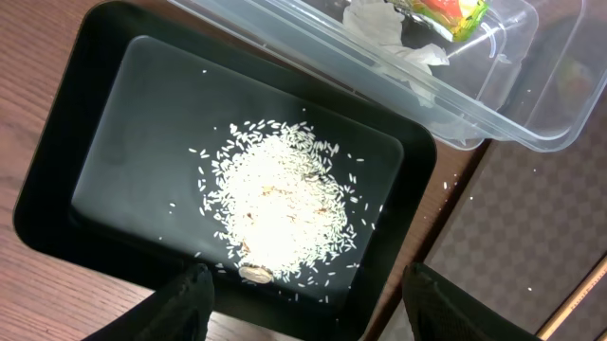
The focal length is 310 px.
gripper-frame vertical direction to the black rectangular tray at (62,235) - down
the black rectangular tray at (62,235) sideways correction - 19 cm left
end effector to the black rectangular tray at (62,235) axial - 12 cm
